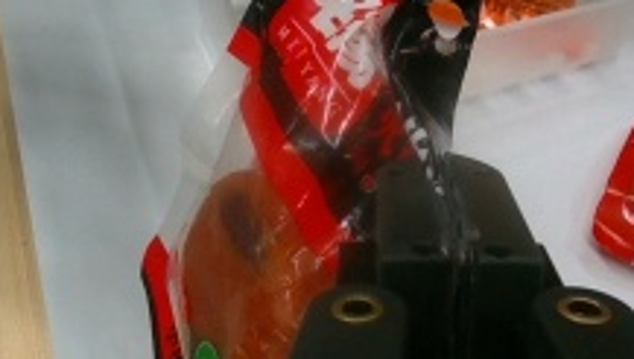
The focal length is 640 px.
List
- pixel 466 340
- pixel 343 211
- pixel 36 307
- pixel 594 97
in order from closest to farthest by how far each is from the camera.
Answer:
pixel 466 340, pixel 343 211, pixel 36 307, pixel 594 97

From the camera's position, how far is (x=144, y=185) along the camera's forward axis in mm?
295

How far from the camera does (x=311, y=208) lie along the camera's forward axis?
0.372 feet

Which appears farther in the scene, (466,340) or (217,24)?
(217,24)

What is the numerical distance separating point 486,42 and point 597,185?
8.6 centimetres

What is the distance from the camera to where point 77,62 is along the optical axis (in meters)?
0.351

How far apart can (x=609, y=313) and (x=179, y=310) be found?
123 millimetres

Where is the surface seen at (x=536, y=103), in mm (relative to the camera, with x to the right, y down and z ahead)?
(116, -40, 326)

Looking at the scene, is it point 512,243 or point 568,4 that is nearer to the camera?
point 512,243

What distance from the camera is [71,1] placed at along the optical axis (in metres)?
0.388

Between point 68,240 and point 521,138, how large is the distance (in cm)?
21.4

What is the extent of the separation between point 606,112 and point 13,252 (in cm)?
29.6

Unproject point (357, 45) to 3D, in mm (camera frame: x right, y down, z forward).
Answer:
(8, -25, 117)

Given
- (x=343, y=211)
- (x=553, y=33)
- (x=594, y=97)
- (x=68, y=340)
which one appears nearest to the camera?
(x=343, y=211)

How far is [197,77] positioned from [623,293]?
23.3cm

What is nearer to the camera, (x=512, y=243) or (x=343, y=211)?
(x=512, y=243)

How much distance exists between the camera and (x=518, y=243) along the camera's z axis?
3.13 inches

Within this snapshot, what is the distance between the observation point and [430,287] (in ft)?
0.257

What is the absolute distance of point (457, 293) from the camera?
0.079 m

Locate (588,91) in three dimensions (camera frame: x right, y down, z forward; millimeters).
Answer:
(147, -47, 332)

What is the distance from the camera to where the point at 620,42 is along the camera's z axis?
1.091ft

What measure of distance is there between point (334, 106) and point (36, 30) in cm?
30.9

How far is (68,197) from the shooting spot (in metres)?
0.292
